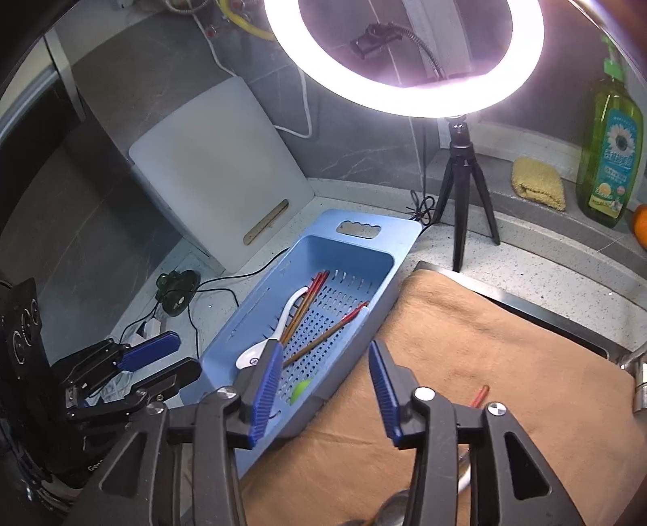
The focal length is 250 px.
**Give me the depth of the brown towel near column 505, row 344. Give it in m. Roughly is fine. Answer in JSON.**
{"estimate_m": 0.22}

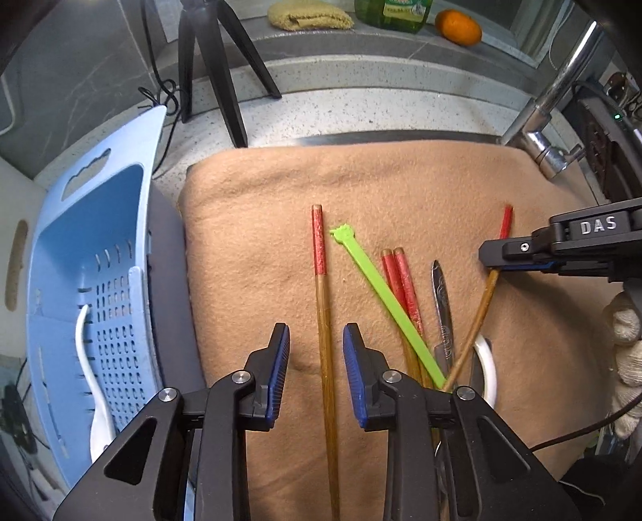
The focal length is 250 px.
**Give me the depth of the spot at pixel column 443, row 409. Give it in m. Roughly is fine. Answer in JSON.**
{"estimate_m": 0.06}

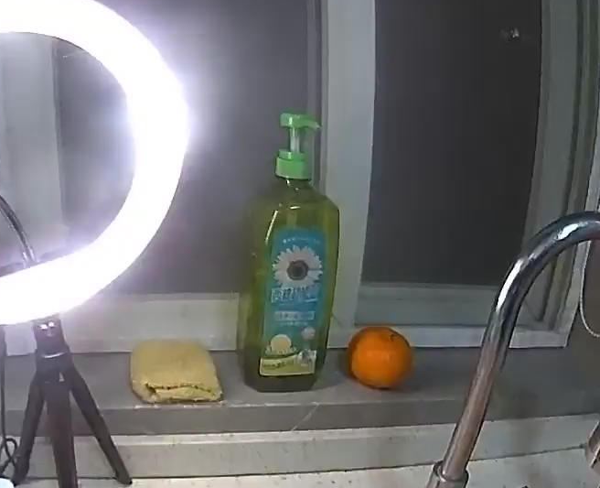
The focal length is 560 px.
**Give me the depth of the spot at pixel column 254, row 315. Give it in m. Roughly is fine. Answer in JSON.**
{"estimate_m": 0.57}

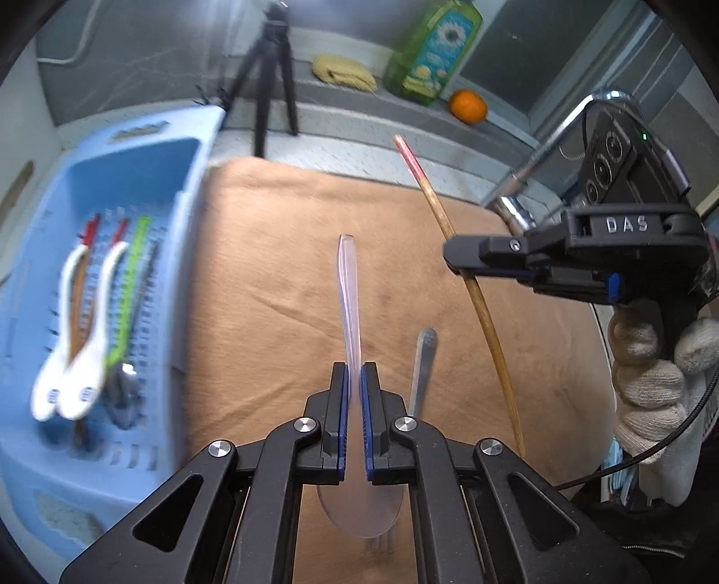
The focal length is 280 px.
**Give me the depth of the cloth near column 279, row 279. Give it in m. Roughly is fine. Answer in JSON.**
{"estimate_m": 0.20}

